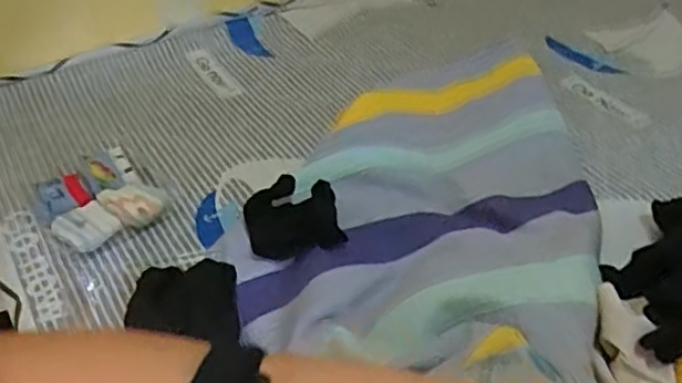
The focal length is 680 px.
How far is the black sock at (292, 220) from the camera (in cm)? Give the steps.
Edge pixels: (245, 227), (336, 204)
True size ≈ 8.7 cm
Size in the image = √((336 - 245)² + (227 - 204)²) = 94 px
Depth = focal length × true size / size in the image = 680 × 8.7 / 94 = 62.9 cm
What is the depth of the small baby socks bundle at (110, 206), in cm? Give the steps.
Edge pixels: (59, 241), (158, 187)
True size ≈ 11.1 cm
Size in the image = √((158 - 59)² + (241 - 187)²) = 113 px
Depth = focal length × true size / size in the image = 680 × 11.1 / 113 = 66.8 cm
